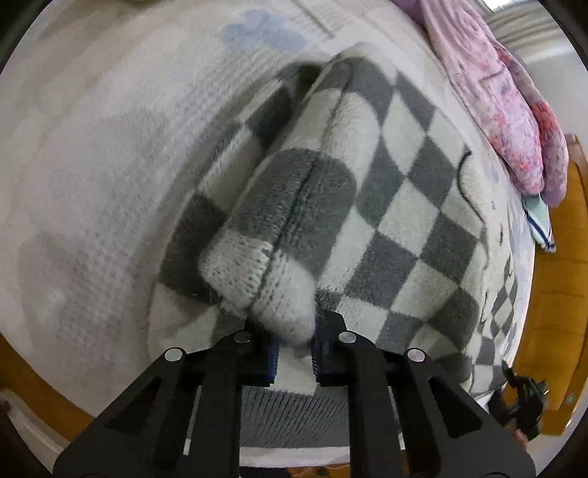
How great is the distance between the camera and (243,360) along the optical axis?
0.072 m

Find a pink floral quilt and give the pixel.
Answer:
(507, 111)

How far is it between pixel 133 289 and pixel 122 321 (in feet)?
0.083

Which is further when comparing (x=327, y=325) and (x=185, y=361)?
(x=327, y=325)

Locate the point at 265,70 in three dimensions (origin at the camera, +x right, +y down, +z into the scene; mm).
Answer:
(-26, -143, 156)

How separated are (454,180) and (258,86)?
0.210 metres

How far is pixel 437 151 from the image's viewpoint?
0.584 feet

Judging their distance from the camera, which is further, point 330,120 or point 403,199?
point 403,199

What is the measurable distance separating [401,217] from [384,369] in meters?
0.132

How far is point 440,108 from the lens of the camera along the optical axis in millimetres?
265

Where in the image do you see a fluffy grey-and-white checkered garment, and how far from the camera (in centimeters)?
(397, 206), 16.4 centimeters

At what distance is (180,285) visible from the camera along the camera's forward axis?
0.391ft

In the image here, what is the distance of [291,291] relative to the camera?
0.087 metres

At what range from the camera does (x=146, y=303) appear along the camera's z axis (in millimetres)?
119

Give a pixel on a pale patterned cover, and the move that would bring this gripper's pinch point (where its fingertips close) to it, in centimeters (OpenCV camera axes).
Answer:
(110, 155), offset (-13.0, -9.1, -1.9)

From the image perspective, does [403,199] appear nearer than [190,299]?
No

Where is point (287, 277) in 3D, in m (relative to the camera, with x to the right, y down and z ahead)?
(-0.003, 0.016, 0.087)

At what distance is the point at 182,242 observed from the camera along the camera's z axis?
12.0 cm

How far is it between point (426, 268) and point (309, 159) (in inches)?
5.95

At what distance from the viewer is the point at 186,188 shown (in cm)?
13.4
